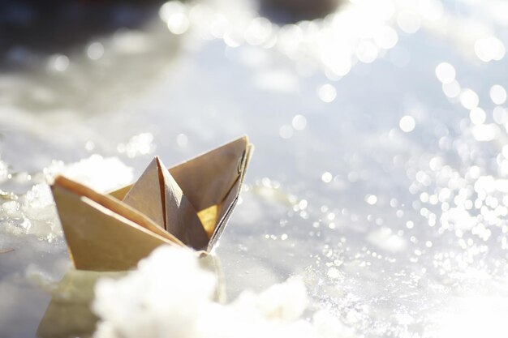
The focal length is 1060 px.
distance from camera to the paper boat seen at (152, 209) (cm)	84.8
